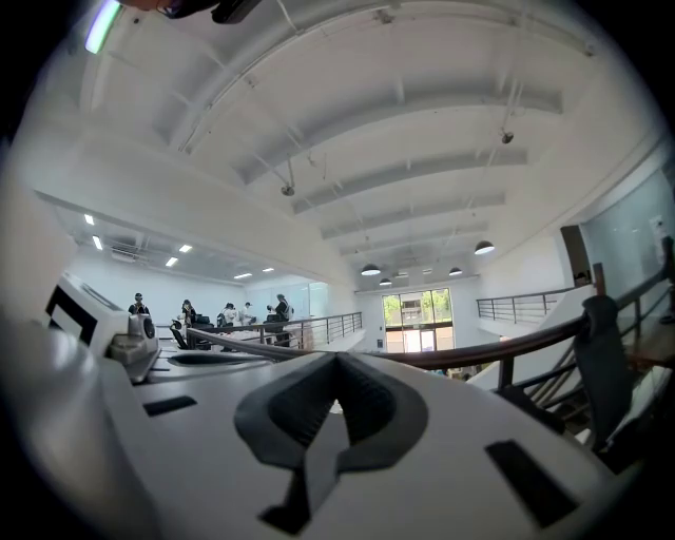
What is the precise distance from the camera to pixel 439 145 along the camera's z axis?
214.5cm

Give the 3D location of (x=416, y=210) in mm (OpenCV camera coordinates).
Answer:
(2145, -1796, 4052)

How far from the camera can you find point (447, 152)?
7.459 ft

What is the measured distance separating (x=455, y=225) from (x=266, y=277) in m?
7.13

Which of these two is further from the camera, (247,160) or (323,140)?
(247,160)

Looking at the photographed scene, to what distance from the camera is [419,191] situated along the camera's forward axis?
11.064 ft

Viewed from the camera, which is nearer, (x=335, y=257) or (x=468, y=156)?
(x=468, y=156)

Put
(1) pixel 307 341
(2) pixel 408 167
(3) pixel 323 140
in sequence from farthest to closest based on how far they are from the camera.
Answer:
(1) pixel 307 341
(2) pixel 408 167
(3) pixel 323 140

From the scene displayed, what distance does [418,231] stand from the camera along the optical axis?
16.258 feet

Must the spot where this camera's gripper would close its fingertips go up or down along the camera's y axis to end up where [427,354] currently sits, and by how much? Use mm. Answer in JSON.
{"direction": "down", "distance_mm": 300}

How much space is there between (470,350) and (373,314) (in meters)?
6.59

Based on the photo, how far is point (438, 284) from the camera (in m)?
5.89

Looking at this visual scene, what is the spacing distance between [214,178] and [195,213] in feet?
2.22

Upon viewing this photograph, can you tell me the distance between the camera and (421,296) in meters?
6.24

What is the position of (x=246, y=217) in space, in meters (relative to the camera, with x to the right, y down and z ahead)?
(-1.722, -1.046, 2.614)

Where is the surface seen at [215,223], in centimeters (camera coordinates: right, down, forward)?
(-191.3, -79.4, 204.3)

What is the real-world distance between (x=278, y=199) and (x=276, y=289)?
12.311 ft

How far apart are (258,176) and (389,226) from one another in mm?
3761

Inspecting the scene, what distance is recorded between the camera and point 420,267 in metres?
6.20

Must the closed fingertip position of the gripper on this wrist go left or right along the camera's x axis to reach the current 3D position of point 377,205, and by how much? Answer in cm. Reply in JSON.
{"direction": "right", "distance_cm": 98.6}

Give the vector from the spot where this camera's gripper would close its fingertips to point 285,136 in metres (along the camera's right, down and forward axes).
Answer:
(-0.813, -2.139, 1.796)

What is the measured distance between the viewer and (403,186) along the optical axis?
3.22m

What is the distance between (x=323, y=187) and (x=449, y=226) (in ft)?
13.75

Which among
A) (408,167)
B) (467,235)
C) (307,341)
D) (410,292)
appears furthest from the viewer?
(410,292)

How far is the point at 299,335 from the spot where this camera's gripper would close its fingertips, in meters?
4.33

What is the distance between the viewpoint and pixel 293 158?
89.33 inches
